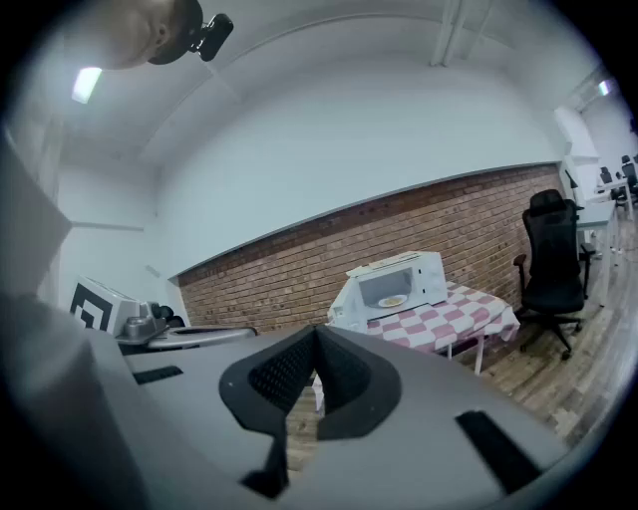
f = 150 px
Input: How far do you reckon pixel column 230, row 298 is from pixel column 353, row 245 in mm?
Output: 1253 mm
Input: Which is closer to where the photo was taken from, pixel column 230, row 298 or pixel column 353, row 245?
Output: Pixel column 353, row 245
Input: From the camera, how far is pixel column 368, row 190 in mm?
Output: 911 mm
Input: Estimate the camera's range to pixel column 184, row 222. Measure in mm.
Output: 1291 mm
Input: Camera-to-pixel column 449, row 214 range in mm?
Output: 904 mm
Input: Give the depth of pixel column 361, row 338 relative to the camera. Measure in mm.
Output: 84 mm
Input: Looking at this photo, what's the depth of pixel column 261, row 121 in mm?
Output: 1061 mm
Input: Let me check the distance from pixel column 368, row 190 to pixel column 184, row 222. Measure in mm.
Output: 1783 mm
